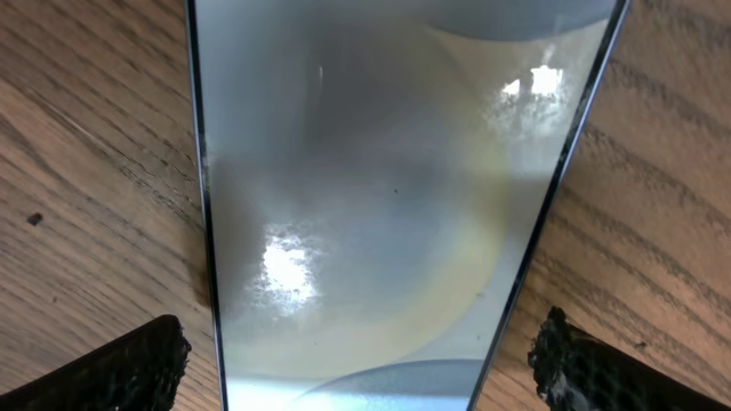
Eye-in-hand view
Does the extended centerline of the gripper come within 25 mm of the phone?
no

